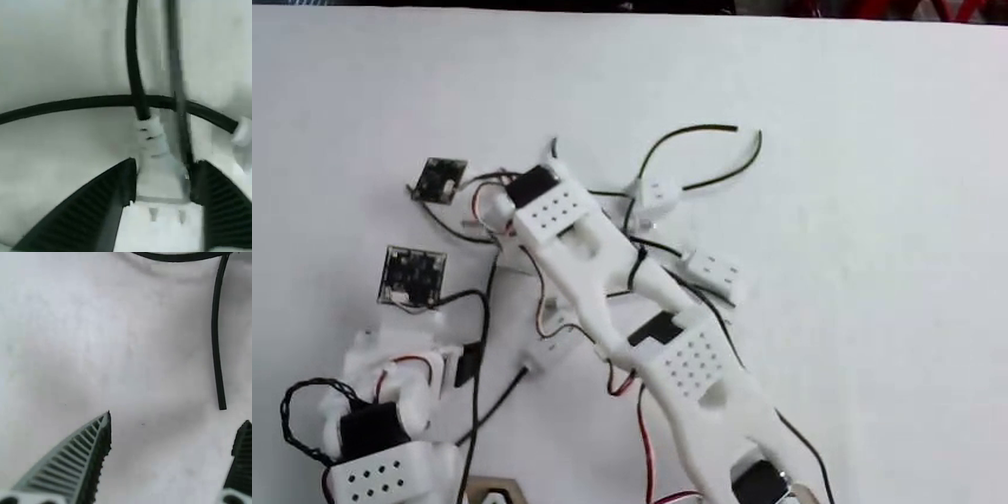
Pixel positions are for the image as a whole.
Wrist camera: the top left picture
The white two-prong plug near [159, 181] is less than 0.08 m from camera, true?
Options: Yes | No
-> No
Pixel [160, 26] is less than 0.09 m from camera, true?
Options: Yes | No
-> No
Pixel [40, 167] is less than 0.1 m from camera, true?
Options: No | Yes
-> No
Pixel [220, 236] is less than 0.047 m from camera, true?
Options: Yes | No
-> No
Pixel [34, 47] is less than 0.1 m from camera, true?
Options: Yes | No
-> No
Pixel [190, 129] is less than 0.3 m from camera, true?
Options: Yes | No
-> Yes
